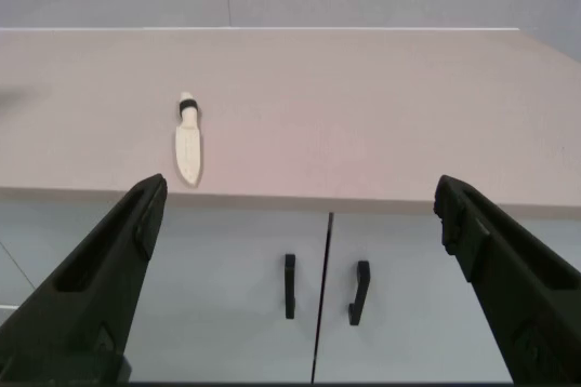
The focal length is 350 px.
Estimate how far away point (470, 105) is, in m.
0.445
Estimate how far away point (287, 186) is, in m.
0.325
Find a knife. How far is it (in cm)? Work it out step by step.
Location: (188, 137)
Edge pixels: (174, 140), (200, 139)
Size in the image = sqrt((200 - 174)**2 + (140 - 139)**2) = 26 px
Real size ~ 2.8 cm
Distance from the camera = focal length * real size / size in the image = 350 * 2.8 / 26 = 37.7 cm
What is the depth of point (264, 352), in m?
0.518
